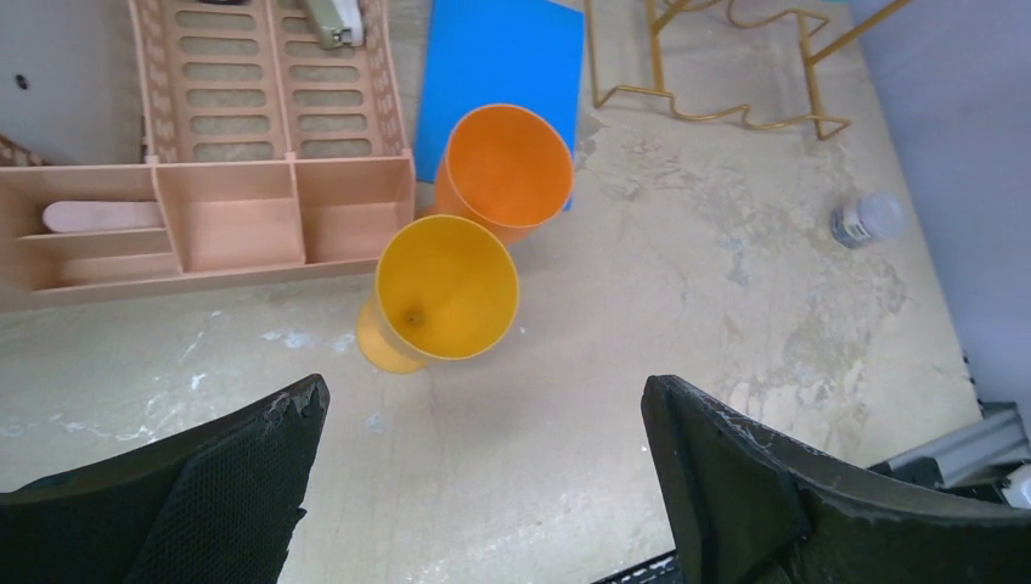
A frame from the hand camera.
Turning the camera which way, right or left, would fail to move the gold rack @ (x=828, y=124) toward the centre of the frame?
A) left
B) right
A) left
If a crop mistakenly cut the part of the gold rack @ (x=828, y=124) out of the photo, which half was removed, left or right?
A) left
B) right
B) right
